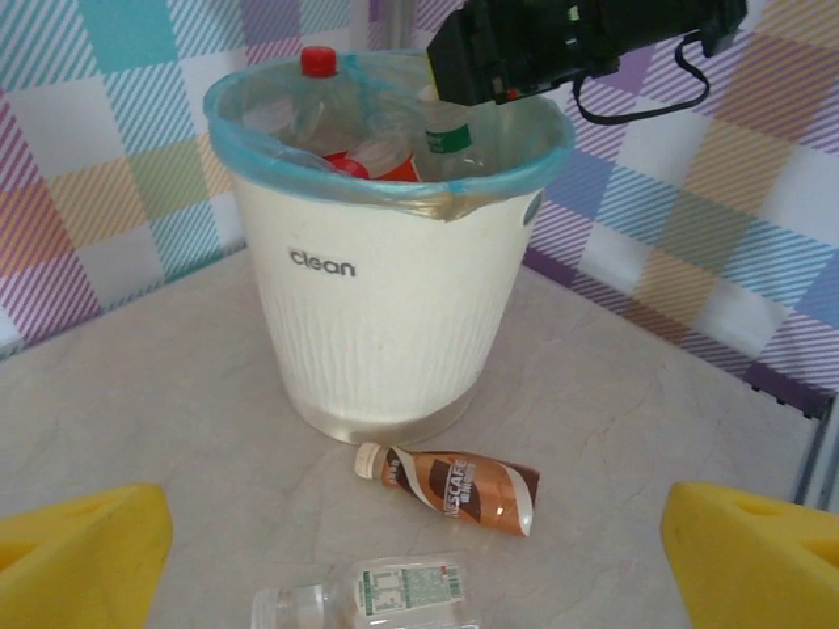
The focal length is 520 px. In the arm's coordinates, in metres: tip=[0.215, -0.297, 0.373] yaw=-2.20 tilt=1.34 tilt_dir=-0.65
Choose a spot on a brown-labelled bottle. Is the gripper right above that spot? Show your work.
Brown-labelled bottle: pixel (452, 484)
Spot straight below the gripper: below the picture
Gap right in the picture ≈ 0.058 m
Gap up in the picture ≈ 0.193 m
Picture right, in the arm's axes = (cos(yaw), sin(yaw)) = (cos(-2.20), sin(-2.20)) = (-0.589, -0.808)
Picture up, in the arm's axes = (-sin(yaw), cos(yaw)) = (0.808, -0.589)
Move = gap right * picture right + gap up * picture up = 0.058 * (-0.589, -0.808) + 0.193 * (0.808, -0.589) = (0.122, -0.161) m
Goal = tip + move = (0.215, -0.297) + (0.122, -0.161) = (0.337, -0.458) m
Length of the move = sqrt(0.122^2 + (-0.161)^2) = 0.202 m
Lined up (within 0.02 m)? 0.202 >= 0.02, so no
